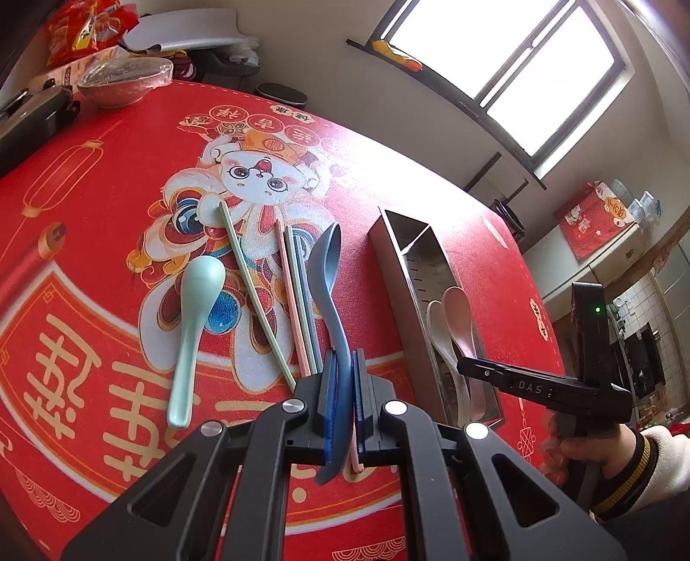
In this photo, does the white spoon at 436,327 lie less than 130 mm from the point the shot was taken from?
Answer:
No.
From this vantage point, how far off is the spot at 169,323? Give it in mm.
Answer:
It's 172 mm away.
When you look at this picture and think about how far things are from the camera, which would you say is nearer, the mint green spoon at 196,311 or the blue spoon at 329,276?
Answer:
It looks like the blue spoon is nearer.
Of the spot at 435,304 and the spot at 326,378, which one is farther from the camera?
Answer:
The spot at 435,304, I'd say.
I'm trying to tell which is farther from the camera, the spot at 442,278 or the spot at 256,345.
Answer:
The spot at 442,278 is further.
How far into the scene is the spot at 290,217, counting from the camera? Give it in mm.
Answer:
That's 293 mm.
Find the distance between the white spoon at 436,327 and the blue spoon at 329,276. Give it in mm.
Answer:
Somewhere around 178 mm.
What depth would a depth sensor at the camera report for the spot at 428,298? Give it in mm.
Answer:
Estimated at 328 mm.
